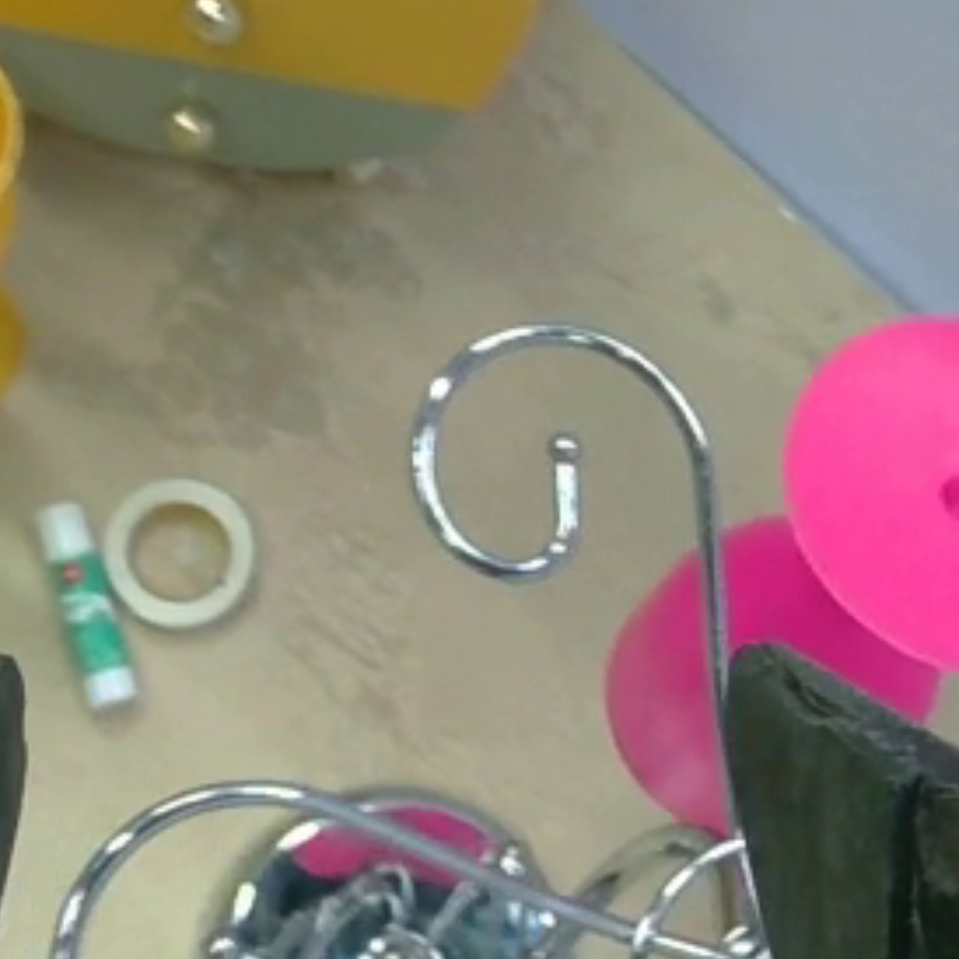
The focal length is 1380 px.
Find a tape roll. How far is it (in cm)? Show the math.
Position in the image: (166, 495)
Opposite edges: (103, 554), (253, 554)
Size in the image = 253 − 103 = 150 px
Physical size ≈ 6.1 cm
Depth = focal length × physical size / size in the image = 1380 × 6.1 / 150 = 56.1 cm
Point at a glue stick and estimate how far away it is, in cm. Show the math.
Position in the image: (64, 530)
Opposite edges: (58, 504), (114, 706)
Size in the image = √((114 − 58)² + (706 − 504)²) = 210 px
Physical size ≈ 8.3 cm
Depth = focal length × physical size / size in the image = 1380 × 8.3 / 210 = 54.5 cm
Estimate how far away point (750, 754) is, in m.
0.14
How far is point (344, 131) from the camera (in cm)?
57.2
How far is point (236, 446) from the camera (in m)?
0.59
